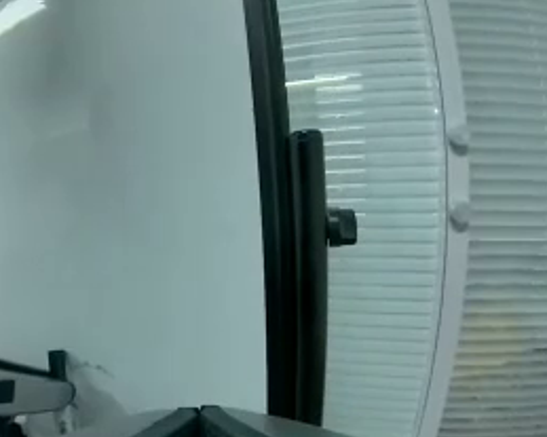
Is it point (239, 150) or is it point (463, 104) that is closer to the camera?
point (239, 150)

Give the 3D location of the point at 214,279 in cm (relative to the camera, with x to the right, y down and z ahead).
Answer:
(-4.0, 4.2, 21.5)

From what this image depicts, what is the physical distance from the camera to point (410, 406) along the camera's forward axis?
48.5cm

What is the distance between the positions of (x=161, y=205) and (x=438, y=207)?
409 mm

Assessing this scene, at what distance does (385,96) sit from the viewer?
0.469 meters

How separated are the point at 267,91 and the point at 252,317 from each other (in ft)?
0.491

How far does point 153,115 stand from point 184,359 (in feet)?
0.610

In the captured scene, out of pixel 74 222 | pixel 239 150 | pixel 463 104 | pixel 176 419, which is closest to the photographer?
pixel 176 419

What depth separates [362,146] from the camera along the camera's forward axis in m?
0.480

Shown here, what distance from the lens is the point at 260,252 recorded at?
20.9 cm

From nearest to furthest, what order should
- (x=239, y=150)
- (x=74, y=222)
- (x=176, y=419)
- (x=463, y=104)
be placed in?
(x=176, y=419) < (x=239, y=150) < (x=74, y=222) < (x=463, y=104)

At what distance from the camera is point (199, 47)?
0.205 m

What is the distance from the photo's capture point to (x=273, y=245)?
20.2cm

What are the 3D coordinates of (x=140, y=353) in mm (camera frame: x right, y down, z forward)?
(-106, 110, 230)

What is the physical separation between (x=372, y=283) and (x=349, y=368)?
0.488 feet

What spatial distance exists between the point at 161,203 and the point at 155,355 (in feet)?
0.400

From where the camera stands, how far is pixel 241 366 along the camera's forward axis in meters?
0.216

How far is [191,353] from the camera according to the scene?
0.222 metres

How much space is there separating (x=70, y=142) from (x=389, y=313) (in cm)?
48.3

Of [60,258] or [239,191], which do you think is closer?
[239,191]

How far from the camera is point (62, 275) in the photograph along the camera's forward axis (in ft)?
0.780

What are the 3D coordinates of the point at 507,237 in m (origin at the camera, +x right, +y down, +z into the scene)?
(0.361, 0.023, 0.452)

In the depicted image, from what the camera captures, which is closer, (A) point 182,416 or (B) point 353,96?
(A) point 182,416
